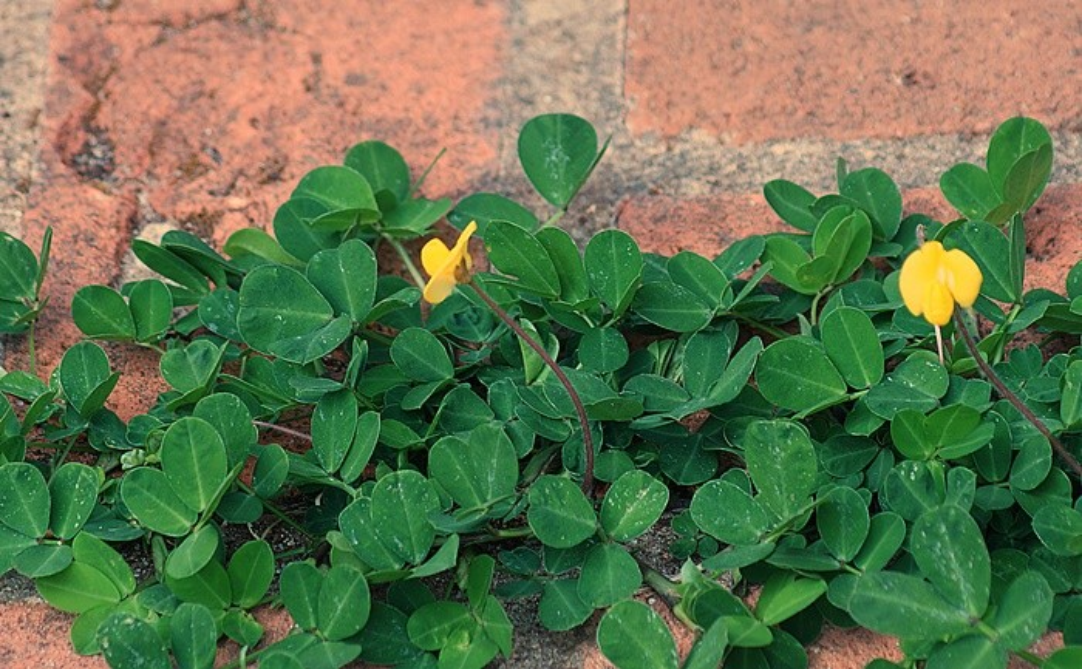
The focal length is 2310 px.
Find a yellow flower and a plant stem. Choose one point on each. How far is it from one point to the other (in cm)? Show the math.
Yellow flower: at (939, 281), depth ≈ 38.8 cm
Plant stem: at (561, 380), depth ≈ 42.4 cm
Offset across the image ≈ 6.5 cm
Depth offset = 42.4 - 38.8 = 3.6 cm
Total distance = √(offset across the image² + depth offset²) = √(6.5² + 3.6²) = 7.4 cm
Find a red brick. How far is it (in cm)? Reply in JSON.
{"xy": [756, 217], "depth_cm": 51.4}
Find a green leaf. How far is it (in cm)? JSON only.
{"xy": [905, 607], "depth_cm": 39.8}
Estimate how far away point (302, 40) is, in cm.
57.3
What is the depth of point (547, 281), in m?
0.461
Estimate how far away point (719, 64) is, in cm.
55.1
